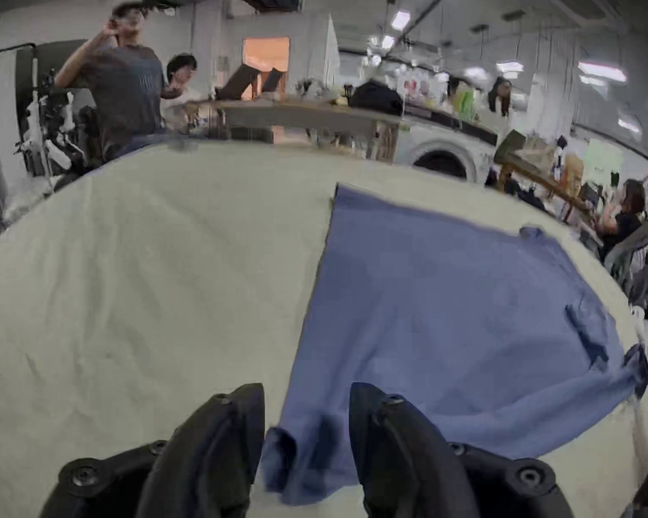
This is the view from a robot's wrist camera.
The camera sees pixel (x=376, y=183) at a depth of 56.4 cm.
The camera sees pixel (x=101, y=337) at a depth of 14.1 cm.
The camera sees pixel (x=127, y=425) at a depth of 9.8 cm.
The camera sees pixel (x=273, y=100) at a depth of 84.6 cm.
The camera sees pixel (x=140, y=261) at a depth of 22.2 cm.
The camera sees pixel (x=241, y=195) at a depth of 38.9 cm.
